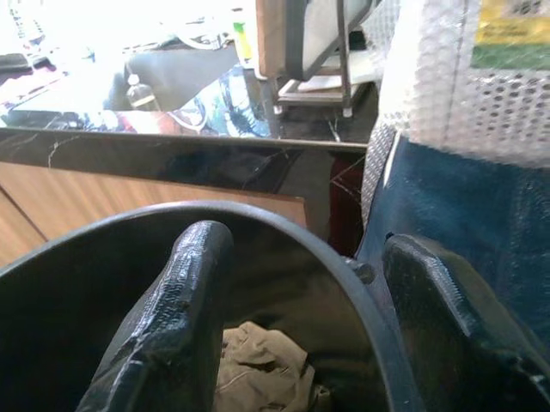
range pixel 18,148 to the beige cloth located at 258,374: 0.81 meters
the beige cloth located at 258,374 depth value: 0.28 meters
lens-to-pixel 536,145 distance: 0.21 meters
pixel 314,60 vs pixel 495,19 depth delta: 0.22 meters
